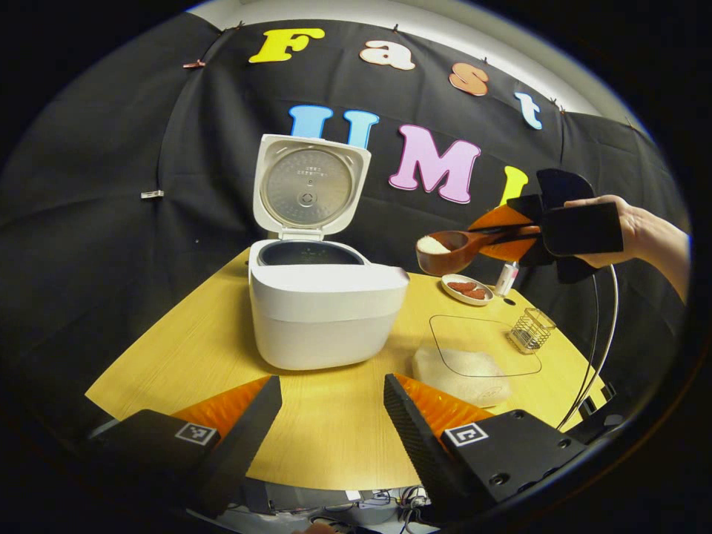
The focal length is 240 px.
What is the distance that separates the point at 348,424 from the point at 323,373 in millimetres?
111

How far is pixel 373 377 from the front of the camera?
1.161ft

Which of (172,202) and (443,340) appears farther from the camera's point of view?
(172,202)

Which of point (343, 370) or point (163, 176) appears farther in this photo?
point (163, 176)

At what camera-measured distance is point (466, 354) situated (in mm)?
372

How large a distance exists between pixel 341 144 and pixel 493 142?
767 mm

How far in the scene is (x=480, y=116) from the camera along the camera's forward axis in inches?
27.60

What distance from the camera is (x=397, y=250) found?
3.075ft

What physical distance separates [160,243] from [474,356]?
1.089 metres

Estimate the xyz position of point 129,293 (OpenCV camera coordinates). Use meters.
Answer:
(-0.825, 0.107, 0.566)

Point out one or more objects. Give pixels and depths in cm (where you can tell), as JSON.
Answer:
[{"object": "small bottle", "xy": [507, 278], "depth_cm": 77.3}, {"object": "white rice cooker", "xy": [328, 311], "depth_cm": 29.1}, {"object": "wooden spoon", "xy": [447, 251]}, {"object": "wire chopstick holder", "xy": [531, 328]}]

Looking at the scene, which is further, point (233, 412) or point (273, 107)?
point (273, 107)

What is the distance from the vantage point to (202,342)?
1.097ft

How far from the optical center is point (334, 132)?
2.392 feet

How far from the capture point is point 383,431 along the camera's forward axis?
0.814ft

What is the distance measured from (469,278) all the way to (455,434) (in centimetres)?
88.8

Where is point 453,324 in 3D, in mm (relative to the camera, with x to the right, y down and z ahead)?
(258, 167, 568)

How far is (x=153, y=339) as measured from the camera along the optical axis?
0.289 metres
